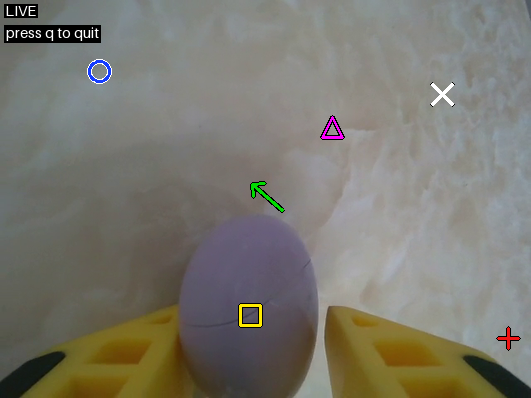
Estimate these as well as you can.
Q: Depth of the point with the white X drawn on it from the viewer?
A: 17.3 centimeters.
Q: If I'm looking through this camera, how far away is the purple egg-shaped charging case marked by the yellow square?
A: 6.9 centimeters.
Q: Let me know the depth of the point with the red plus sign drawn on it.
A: 18.8 centimeters.
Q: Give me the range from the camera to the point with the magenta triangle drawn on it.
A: 13.0 centimeters.
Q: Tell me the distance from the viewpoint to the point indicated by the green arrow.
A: 10.9 centimeters.
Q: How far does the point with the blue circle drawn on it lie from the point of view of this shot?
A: 8.8 centimeters.
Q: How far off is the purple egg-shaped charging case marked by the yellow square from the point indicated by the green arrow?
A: 5.0 centimeters.
